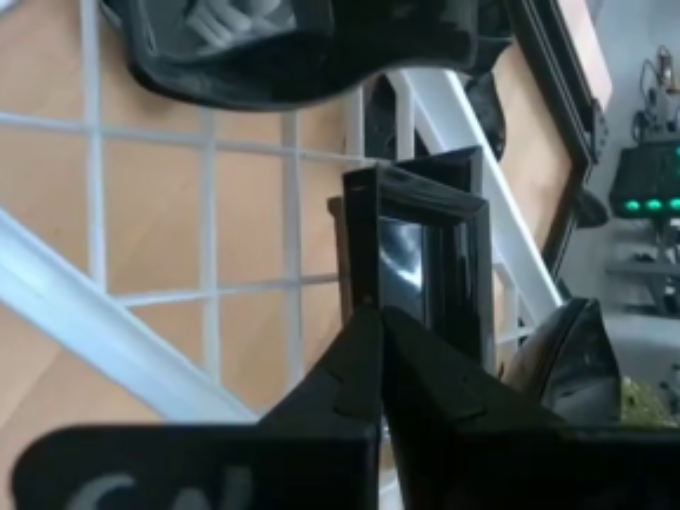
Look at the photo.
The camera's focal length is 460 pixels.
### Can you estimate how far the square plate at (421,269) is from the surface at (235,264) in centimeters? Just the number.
17.3

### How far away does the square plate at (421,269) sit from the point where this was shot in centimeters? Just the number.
13.6

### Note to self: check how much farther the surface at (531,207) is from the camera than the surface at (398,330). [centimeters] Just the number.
45.9

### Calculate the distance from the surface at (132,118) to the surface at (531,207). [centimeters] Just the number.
45.6

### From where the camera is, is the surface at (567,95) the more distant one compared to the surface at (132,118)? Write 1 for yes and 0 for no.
1

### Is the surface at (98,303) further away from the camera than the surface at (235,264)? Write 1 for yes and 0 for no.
0

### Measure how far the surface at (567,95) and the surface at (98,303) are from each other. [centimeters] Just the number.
60.8

